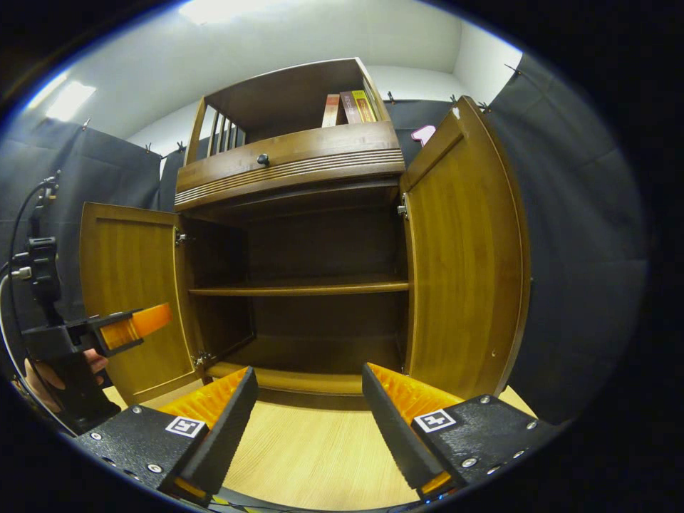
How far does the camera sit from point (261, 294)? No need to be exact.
44cm.

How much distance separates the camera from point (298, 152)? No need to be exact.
45cm.

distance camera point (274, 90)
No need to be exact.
63cm.

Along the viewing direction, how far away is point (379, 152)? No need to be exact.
42cm.

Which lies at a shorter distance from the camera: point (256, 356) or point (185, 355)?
Point (185, 355).

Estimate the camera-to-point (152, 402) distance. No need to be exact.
36cm.

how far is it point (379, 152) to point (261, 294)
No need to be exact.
42cm.

